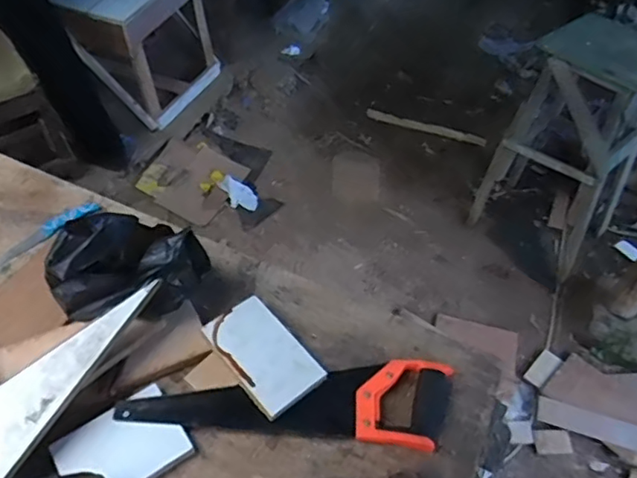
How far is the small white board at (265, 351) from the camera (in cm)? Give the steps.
Endpoints: (231, 308), (301, 398)
Physical size ≈ 15.6 cm
Apparent size = sqrt((301 - 231)^2 + (398 - 308)^2) = 114 px
Focal length ≈ 570 px
Depth = focal length * physical size / apparent size = 570 * 15.6 / 114 = 78.0 cm
